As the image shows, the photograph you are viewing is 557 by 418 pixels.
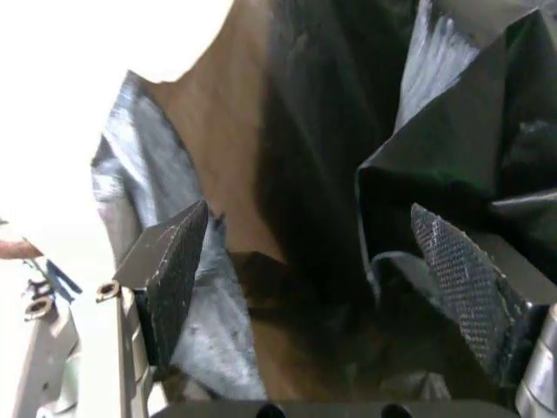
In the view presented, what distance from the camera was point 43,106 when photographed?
30.2 centimetres

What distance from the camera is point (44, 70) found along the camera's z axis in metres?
0.279

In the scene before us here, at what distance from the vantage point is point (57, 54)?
0.268 metres

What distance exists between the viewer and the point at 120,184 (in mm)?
151

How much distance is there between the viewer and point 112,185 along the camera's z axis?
0.150 m

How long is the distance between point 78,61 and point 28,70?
6.3 cm

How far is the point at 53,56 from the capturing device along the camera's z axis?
10.62 inches

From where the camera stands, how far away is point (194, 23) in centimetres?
23.0

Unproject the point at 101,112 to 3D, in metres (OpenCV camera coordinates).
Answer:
(-0.180, -0.076, 0.291)

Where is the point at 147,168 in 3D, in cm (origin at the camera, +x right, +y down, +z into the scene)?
(-6.5, -1.6, 14.4)

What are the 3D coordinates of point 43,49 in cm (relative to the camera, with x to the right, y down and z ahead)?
(-22.0, -11.6, 26.8)

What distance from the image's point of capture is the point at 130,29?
242 mm

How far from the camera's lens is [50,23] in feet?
0.834
